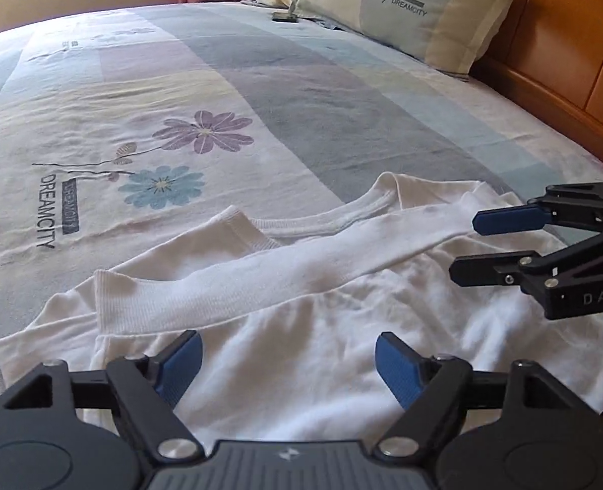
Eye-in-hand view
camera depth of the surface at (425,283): 9.8 inches.
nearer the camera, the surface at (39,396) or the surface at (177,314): The surface at (39,396).
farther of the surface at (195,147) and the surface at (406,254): The surface at (195,147).
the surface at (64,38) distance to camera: 26.6 inches.
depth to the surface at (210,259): 9.6 inches.
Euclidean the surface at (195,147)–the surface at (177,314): 7.8 inches.
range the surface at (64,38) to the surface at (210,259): 33.2 inches.
